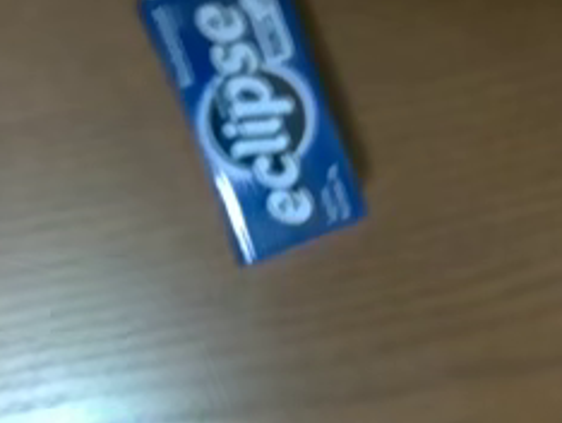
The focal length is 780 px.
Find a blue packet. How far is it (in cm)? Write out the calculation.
Location: (219, 13)
Endpoints: (192, 129), (318, 81)
Apparent size = √((318 - 192)² + (129 - 81)²) = 135 px
Real size ≈ 3.5 cm
Distance from the camera = focal length · real size / apparent size = 780 · 3.5 / 135 = 20.2 cm
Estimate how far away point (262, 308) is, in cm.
23.9
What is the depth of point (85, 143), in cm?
22.4
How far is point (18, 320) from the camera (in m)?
0.23
